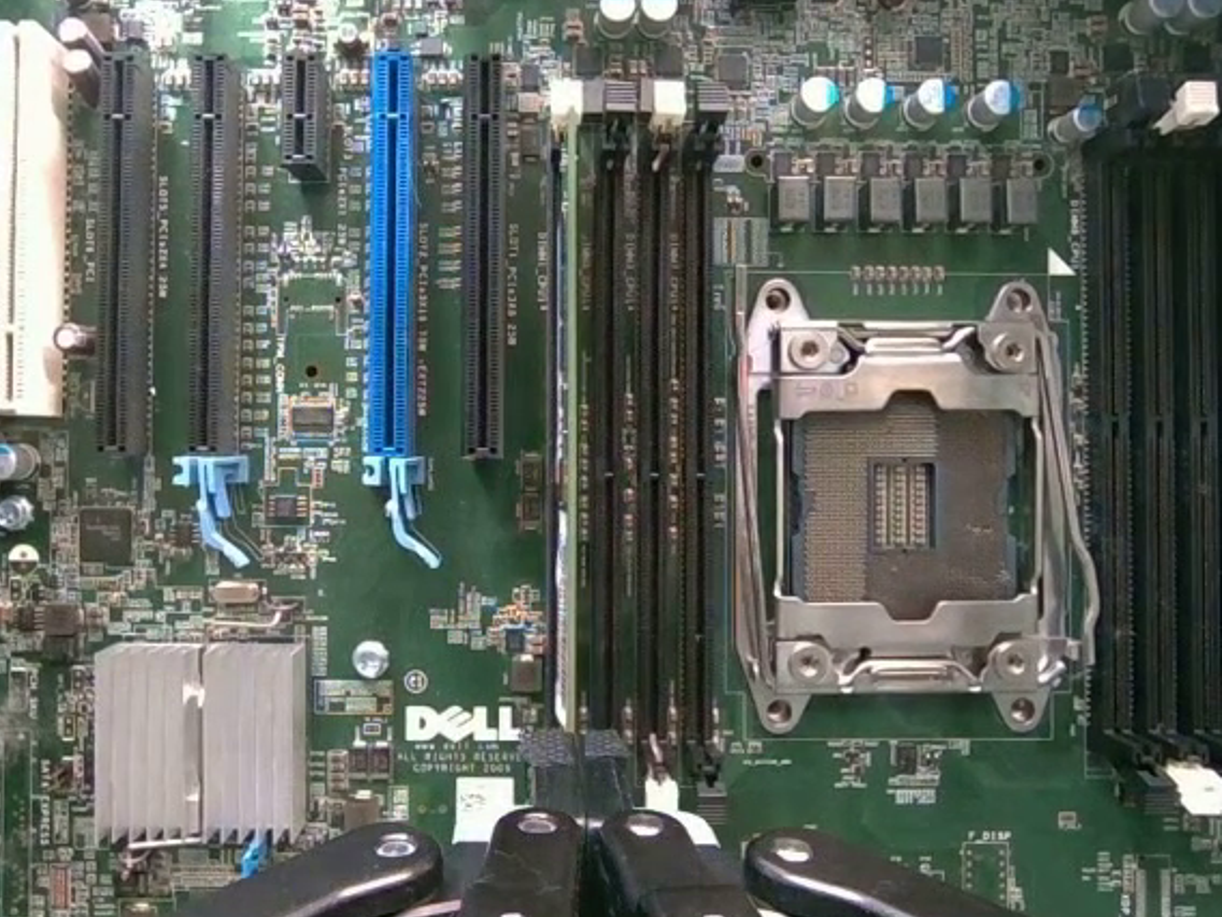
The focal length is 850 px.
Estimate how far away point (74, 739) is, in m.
0.19
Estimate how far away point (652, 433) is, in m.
0.19
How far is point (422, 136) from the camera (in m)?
0.20
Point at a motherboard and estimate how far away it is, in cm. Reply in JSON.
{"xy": [474, 349], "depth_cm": 19.3}
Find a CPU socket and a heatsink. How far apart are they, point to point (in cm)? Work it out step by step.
CPU socket: pixel (904, 494), depth ≈ 19.4 cm
Heatsink: pixel (201, 726), depth ≈ 18.8 cm
Difference across the image ≈ 16.8 cm
Depth difference = 19.4 − 18.8 = 0.6 cm
Straight-line distance = √(difference across the image² + depth difference²) = √(16.8² + 0.6²) = 16.8 cm
